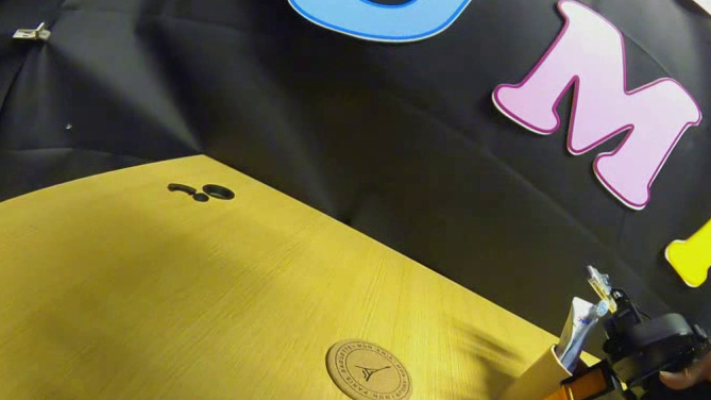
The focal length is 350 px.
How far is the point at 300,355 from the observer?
0.888ft

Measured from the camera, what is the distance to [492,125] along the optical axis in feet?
1.68

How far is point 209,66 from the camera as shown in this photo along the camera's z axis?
0.56 m

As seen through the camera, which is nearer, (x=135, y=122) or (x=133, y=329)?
(x=133, y=329)

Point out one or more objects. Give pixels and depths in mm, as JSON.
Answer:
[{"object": "coaster", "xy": [369, 373], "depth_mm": 279}]

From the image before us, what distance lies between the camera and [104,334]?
0.19 m

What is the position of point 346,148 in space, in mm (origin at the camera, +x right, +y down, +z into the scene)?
(-15, -103, 589)

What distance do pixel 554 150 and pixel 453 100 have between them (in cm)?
19.0

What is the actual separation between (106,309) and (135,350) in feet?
0.18

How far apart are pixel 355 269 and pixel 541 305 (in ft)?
1.36

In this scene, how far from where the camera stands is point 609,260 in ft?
1.72

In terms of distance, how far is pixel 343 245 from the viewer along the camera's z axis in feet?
1.86

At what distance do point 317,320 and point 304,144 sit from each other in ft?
1.23

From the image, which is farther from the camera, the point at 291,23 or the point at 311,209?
the point at 311,209

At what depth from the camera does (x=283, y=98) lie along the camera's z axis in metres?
0.57

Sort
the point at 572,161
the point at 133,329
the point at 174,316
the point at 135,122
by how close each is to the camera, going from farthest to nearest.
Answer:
the point at 135,122, the point at 572,161, the point at 174,316, the point at 133,329

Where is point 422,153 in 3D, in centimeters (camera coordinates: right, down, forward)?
(11.0, -9.1, 56.1)

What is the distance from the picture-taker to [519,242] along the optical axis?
0.57 metres
